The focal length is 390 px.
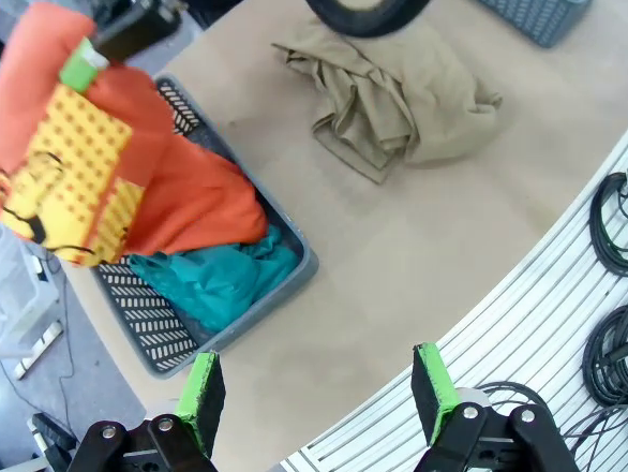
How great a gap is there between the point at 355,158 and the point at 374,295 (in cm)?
17.9

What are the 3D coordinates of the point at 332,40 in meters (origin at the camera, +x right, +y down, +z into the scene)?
(0.026, -0.260, 0.474)

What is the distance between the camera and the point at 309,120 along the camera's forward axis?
523mm

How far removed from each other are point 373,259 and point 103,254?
0.31 m

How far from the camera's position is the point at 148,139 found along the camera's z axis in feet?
0.95

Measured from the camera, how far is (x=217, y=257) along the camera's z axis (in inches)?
16.93

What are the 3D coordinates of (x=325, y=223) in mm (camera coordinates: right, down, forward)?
(14, -16, 497)

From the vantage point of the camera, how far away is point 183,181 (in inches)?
14.52

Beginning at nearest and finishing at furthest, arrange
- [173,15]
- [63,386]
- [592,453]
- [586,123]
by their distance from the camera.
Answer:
1. [173,15]
2. [586,123]
3. [592,453]
4. [63,386]

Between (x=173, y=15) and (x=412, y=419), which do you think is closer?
(x=173, y=15)

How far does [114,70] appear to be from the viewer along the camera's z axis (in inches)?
9.36

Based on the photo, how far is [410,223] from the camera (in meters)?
0.48

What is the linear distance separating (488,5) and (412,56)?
0.21 metres

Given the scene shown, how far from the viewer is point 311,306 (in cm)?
48.5

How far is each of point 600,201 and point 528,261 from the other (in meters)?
0.18

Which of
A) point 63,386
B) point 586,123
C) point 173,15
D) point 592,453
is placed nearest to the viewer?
point 173,15

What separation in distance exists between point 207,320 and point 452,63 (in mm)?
443

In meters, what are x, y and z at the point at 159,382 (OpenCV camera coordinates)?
(-0.222, 0.211, 0.505)

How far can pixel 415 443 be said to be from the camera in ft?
1.84

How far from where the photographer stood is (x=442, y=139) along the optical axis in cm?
42.5

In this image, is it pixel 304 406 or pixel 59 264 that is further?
pixel 59 264

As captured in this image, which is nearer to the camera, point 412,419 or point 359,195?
point 359,195

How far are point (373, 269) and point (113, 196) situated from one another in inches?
12.35
